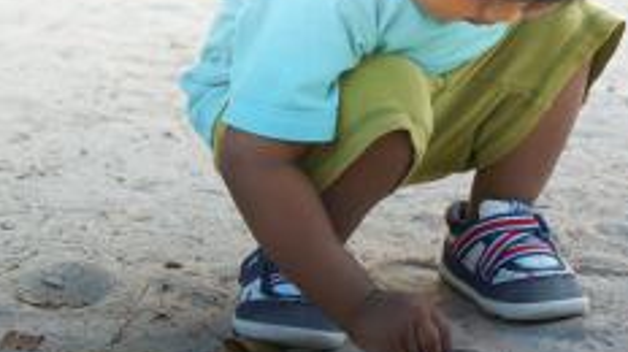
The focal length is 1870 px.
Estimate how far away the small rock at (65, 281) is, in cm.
247.5
